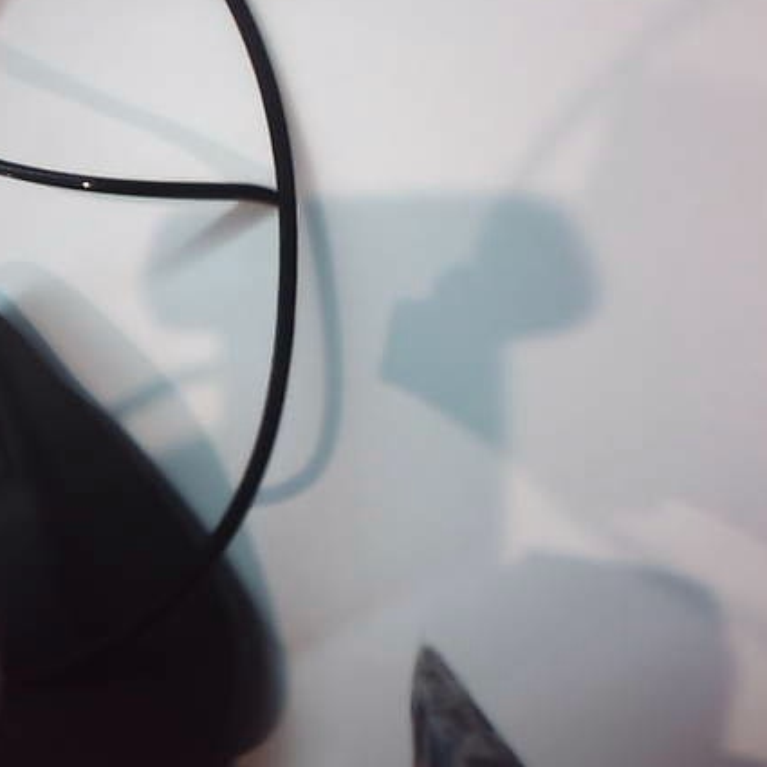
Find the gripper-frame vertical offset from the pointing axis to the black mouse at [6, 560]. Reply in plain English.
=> Move 3.2 cm down.
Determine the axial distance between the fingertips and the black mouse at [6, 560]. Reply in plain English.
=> 4.3 cm.
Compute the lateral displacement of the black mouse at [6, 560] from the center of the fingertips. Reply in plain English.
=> Approximately 4.1 cm left.
